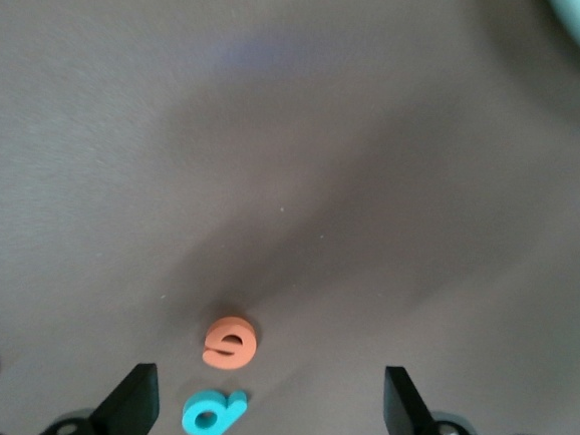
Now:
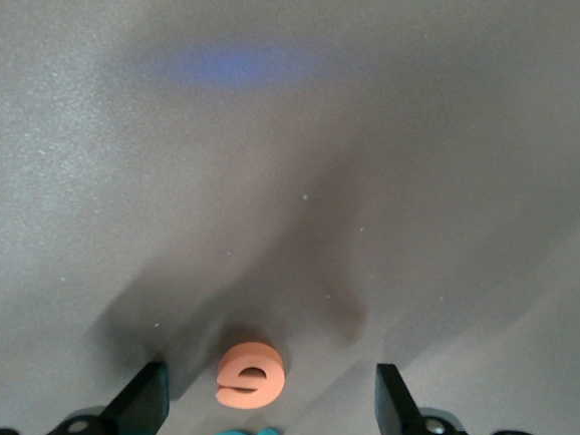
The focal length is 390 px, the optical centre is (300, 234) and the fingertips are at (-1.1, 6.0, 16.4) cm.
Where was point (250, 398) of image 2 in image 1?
[228, 360]
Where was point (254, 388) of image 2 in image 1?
[232, 352]
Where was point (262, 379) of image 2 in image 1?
[239, 345]
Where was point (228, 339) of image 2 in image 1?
[216, 310]
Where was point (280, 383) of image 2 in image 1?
[252, 350]
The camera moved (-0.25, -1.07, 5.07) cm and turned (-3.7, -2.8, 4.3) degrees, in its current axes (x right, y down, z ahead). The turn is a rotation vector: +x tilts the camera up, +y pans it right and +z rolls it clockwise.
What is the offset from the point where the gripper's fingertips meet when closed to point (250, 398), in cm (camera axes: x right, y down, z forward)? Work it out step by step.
Match in image 1: (228, 360)
Lens distortion: small
Without the rotation = (228, 360) rotated by (3.7, 2.8, -4.3) degrees = (257, 336)
Disparity in y = 336 - 398 = -62 px
Pixels from centre = 336 - 234 = 102 px
Depth = (focal length × move down - pixels from centre × move ahead) / disparity = (390 × (-1.07) - 102 × 5.07) / (-62) = (-417.3 - 517.14) / (-62) = -934.44 / (-62) = 15.1 cm
Right of the camera = (x - centre x) × depth / focal length = (250 - 300) × 15.1 / 390 = -1.9 cm
Down from the camera = (y - centre y) × depth / focal length = (398 - 234) × 15.1 / 390 = 6.3 cm
From the fingertips = (right, down, depth) - fingertips = (-1.9, 6.3, 15.1) - (-1.1, 6.0, 16.4) = (-0.8, 0.3, -1.3) cm
Between the fingers? yes
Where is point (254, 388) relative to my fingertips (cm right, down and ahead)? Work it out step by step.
Match in image 1: (232, 352)
Lens distortion: small
Without the rotation = (232, 352) rotated by (3.7, 2.8, -4.3) degrees = (260, 328)
Disparity in y = 328 - 388 = -60 px
Pixels from centre = 328 - 234 = 94 px
Depth = (focal length × move down - pixels from centre × move ahead) / disparity = (390 × (-1.07) - 94 × 5.07) / (-60) = (-417.3 - 476.58) / (-60) = -893.88 / (-60) = 14.9 cm
Right of the camera = (x - centre x) × depth / focal length = (254 - 300) × 14.9 / 390 = -1.8 cm
Down from the camera = (y - centre y) × depth / focal length = (388 - 234) × 14.9 / 390 = 5.9 cm
From the fingertips = (right, down, depth) - fingertips = (-1.8, 5.9, 14.9) - (-1.1, 6.0, 16.4) = (-0.7, -0.1, -1.5) cm
Between the fingers? yes
